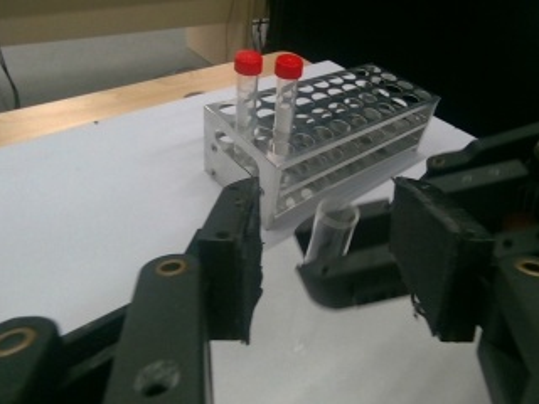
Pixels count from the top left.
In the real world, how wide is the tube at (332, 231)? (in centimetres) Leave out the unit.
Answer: 1.5
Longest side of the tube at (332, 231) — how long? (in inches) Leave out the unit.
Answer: 0.9
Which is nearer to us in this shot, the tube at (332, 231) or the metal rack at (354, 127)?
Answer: tube
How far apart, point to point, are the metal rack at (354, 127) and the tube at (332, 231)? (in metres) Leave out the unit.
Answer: 0.217
